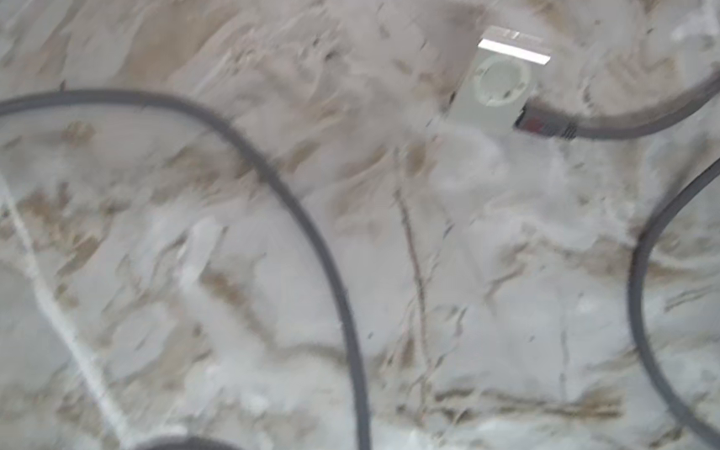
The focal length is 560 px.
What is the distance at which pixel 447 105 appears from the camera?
0.264 metres

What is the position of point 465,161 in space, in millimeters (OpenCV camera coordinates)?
(45, -27, 262)

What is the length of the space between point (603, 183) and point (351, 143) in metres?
0.115

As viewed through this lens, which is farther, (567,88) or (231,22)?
(567,88)

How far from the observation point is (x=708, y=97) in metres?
0.283

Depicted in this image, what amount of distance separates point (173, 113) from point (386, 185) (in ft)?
0.324

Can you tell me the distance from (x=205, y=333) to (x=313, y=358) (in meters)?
0.045

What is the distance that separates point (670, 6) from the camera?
294 millimetres

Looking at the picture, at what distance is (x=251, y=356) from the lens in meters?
0.232

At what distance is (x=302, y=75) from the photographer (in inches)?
9.99

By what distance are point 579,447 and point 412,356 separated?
0.246 feet

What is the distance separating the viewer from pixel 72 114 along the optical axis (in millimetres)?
232

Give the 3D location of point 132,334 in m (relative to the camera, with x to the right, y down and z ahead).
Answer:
(-0.094, 0.042, 0.225)

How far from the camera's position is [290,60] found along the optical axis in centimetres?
25.3

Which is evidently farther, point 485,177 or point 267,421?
point 485,177

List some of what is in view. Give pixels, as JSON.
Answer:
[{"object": "grey cable plug", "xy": [540, 124]}]

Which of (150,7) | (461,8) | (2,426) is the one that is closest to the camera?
(2,426)

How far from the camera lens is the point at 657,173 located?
27.8cm
